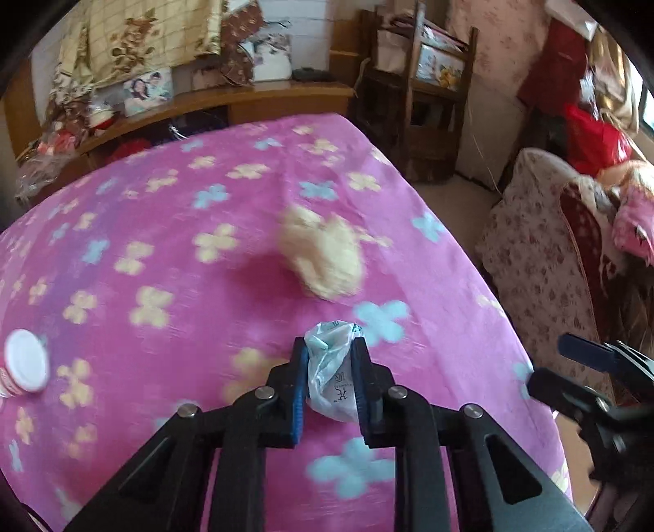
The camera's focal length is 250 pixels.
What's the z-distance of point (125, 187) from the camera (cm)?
~24.5 cm

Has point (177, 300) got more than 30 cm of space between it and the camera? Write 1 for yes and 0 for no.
0

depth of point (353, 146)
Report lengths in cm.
~31.5 cm

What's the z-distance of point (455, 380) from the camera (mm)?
~135 mm

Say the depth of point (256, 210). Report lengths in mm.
~216 mm

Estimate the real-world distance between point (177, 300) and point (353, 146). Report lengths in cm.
~29.5 cm

